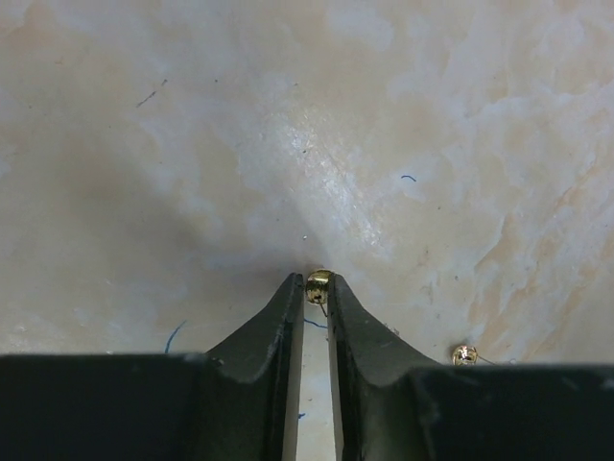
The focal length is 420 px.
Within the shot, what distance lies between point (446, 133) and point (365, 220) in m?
0.05

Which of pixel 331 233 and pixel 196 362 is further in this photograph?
pixel 331 233

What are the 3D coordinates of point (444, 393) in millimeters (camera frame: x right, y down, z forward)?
(11, 13, 32)

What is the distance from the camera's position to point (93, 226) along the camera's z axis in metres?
0.13

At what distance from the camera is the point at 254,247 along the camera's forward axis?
147mm

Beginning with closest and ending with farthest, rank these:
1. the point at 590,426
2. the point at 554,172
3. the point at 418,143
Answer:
the point at 590,426 → the point at 418,143 → the point at 554,172

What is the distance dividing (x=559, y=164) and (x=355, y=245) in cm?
10.2

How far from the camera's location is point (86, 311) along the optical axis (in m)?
0.14

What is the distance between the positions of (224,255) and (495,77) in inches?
4.94

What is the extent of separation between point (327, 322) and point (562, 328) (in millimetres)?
131

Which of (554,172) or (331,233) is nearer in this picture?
(331,233)

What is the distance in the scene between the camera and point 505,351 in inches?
7.57

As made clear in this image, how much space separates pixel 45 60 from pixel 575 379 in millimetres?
142

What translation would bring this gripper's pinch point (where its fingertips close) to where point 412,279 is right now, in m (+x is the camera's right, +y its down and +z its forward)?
(0.040, 0.001, 0.020)

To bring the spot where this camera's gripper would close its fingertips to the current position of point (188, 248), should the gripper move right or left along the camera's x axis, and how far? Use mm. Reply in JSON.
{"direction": "left", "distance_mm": 43}

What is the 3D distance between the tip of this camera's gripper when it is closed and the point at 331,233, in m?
0.02

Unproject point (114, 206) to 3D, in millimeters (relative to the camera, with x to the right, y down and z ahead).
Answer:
(-61, -8, 131)

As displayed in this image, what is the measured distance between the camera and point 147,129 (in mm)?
129

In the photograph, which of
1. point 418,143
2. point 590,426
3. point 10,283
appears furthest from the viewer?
point 418,143

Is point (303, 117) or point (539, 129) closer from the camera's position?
point (303, 117)

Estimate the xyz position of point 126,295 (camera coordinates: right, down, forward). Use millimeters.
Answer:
(-60, 21, 137)

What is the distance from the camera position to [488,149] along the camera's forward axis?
0.17 meters

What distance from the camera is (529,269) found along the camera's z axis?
18.7 centimetres

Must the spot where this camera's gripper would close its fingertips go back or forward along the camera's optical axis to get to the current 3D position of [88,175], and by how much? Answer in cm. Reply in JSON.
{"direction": "back", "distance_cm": 2.2}

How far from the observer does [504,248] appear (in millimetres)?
180

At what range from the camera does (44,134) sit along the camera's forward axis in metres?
0.12

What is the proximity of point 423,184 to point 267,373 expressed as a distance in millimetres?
117
